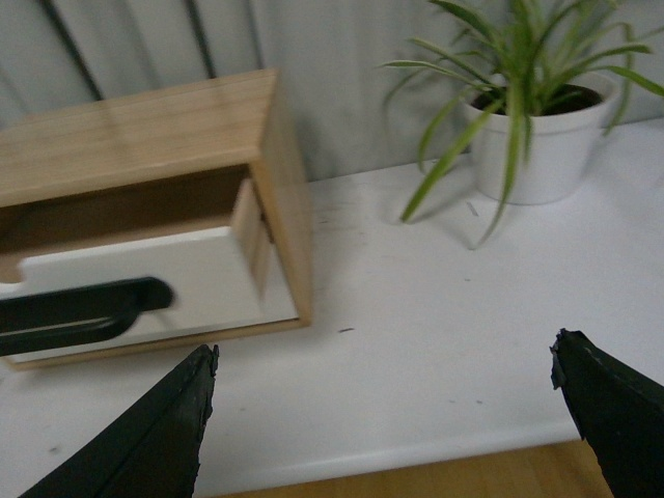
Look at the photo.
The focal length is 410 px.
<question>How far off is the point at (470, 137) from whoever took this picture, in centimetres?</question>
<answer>~52.6 cm</answer>
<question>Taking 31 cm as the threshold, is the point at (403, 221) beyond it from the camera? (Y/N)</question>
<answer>Y</answer>
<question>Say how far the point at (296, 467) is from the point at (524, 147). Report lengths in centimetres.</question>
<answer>~42.3 cm</answer>
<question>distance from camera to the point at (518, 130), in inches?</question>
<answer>~19.0 in</answer>
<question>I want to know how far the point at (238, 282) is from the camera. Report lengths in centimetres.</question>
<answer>~29.4 cm</answer>
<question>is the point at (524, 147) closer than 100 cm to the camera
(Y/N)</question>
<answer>Y</answer>
